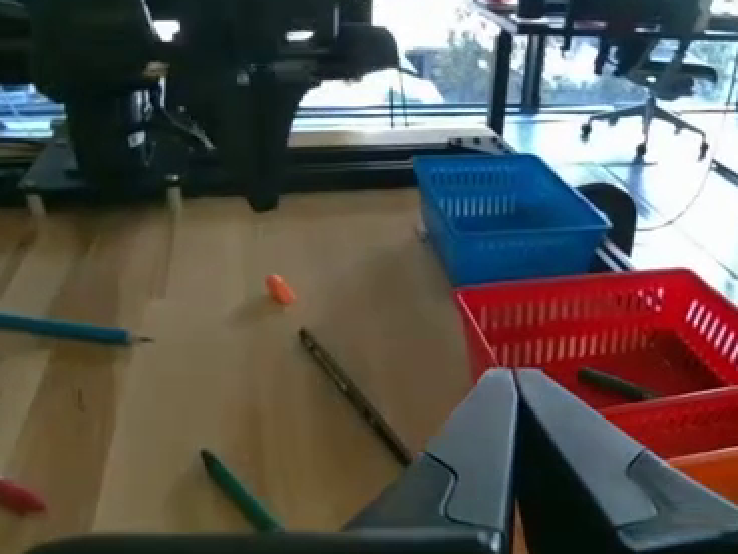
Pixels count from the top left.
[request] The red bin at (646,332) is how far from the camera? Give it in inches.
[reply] Maybe 15.0 inches.
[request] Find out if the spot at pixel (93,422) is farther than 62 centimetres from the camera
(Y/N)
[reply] N
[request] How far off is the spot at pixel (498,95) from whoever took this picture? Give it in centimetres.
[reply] Estimated at 248.1 centimetres.
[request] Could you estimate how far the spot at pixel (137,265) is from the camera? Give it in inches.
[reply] Roughly 19.5 inches from the viewpoint.
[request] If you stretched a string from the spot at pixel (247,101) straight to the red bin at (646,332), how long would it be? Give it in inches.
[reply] That's roughly 10.6 inches.
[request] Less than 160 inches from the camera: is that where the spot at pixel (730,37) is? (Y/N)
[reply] Y
